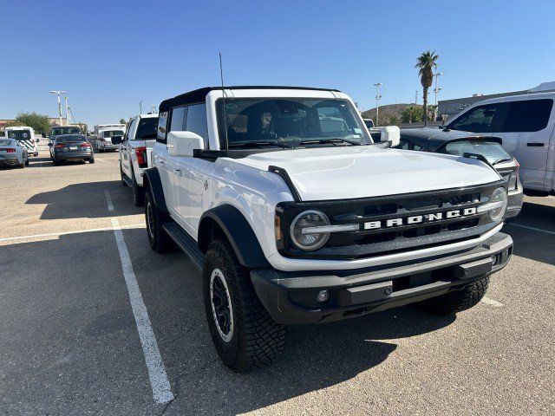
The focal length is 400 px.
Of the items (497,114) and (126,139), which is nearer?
(497,114)

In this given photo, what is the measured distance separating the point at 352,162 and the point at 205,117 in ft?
5.06

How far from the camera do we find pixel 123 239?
6.25 metres

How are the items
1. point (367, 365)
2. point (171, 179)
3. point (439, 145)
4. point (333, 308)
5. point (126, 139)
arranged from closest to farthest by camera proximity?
point (333, 308) < point (367, 365) < point (171, 179) < point (439, 145) < point (126, 139)

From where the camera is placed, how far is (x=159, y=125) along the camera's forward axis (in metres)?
5.57

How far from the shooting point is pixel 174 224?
4941 millimetres

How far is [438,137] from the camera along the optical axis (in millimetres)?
5938

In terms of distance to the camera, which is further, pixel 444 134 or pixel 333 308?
pixel 444 134

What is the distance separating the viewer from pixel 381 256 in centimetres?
235

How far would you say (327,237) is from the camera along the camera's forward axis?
89.7 inches

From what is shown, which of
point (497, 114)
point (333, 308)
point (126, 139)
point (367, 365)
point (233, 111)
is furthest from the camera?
point (126, 139)

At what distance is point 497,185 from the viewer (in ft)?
9.14

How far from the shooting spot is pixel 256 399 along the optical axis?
8.34 feet

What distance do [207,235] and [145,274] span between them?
1.83 meters

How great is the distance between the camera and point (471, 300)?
130 inches

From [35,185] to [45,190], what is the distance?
5.02 ft

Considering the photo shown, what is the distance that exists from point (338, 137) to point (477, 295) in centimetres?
186

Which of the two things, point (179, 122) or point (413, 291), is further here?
point (179, 122)

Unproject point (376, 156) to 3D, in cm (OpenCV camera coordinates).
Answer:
(79, -41, 318)

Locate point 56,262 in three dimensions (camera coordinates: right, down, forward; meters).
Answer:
(-2.92, 0.72, 5.29)

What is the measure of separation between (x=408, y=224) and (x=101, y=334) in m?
2.66

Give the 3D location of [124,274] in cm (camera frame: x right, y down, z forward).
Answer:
(-183, 79, 478)

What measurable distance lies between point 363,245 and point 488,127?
616 centimetres
